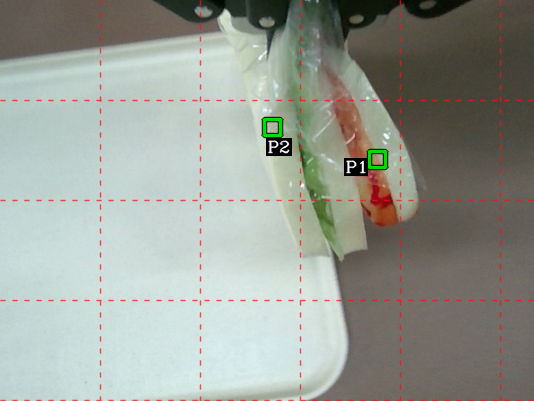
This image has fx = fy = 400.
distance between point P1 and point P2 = 0.039 meters.
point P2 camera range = 0.134 meters.
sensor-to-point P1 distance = 0.141 meters.
